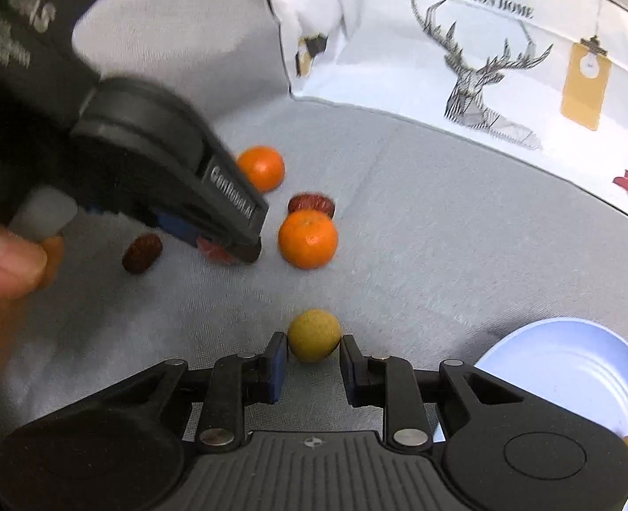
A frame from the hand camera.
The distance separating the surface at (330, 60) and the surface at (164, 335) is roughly 37.7 cm.
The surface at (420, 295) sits 19.4 cm from the camera.
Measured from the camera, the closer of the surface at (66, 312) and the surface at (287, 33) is the surface at (66, 312).
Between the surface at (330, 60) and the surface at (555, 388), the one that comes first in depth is the surface at (555, 388).
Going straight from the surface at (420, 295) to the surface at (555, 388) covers 10.8 cm.
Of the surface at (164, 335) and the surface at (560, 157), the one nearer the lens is the surface at (164, 335).
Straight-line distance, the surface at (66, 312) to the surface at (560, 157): 50.2 cm.
